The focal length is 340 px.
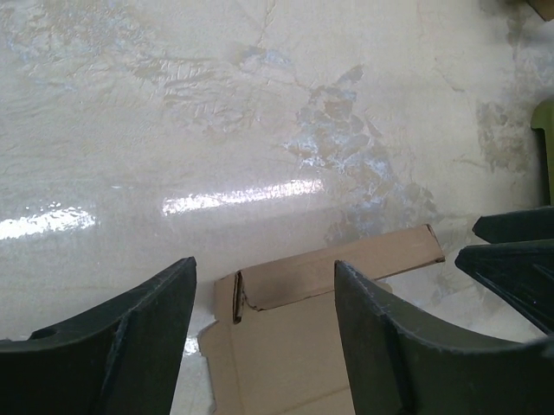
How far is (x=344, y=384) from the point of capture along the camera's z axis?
274 mm

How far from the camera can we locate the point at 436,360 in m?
0.053

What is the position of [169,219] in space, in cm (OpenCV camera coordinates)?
(-8.1, 0.6, 24.1)

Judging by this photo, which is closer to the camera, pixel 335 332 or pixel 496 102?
pixel 335 332

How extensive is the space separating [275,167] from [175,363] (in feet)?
0.601

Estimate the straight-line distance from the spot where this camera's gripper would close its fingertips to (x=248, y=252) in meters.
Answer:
0.112

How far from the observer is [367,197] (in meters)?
0.303

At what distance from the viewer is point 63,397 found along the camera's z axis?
5.8 cm

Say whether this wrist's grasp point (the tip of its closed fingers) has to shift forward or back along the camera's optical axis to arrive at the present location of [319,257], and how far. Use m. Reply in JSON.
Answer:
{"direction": "forward", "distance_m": 0.040}

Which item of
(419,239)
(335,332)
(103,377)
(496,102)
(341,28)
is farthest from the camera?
(496,102)

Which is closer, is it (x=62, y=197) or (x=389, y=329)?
(x=389, y=329)

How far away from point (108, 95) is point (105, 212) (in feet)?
0.272

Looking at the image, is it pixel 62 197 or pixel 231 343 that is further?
pixel 231 343

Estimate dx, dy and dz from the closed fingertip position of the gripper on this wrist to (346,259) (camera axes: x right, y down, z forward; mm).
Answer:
(44, 4, 43)

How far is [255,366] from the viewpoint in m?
0.250

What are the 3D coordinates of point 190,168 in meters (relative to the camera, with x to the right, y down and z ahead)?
(-0.069, -0.031, 0.250)

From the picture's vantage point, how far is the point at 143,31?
24.9 cm

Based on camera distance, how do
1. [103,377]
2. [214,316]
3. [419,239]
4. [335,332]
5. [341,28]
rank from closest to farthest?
[103,377]
[419,239]
[214,316]
[335,332]
[341,28]

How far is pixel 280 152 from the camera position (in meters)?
0.278

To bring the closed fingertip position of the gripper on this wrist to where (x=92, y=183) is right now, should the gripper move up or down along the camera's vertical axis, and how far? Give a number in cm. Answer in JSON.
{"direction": "up", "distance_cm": 4.2}

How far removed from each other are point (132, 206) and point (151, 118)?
6.6cm

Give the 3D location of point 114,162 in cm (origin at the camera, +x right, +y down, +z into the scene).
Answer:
(-11.6, -3.3, 23.3)

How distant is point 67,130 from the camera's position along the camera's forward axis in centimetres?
22.4

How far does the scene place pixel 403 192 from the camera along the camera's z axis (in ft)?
1.042

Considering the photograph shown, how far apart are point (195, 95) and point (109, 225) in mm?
115

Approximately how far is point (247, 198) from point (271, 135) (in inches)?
2.24

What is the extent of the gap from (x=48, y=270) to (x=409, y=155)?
0.308 meters
